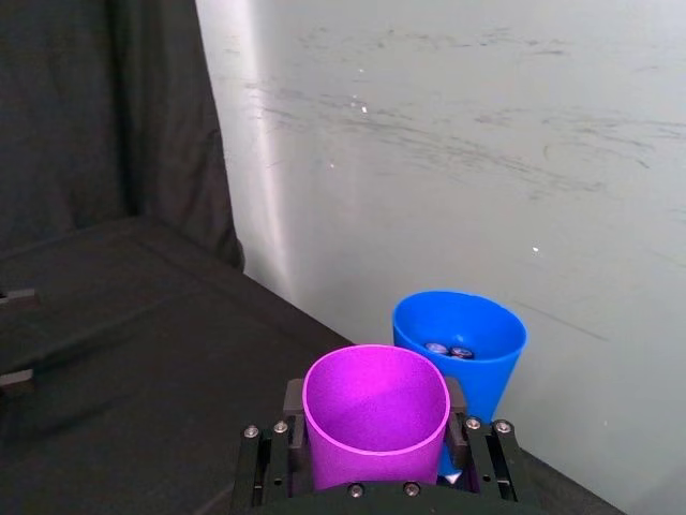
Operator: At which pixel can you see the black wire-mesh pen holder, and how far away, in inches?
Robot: This photo doesn't show any black wire-mesh pen holder.
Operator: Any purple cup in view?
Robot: yep
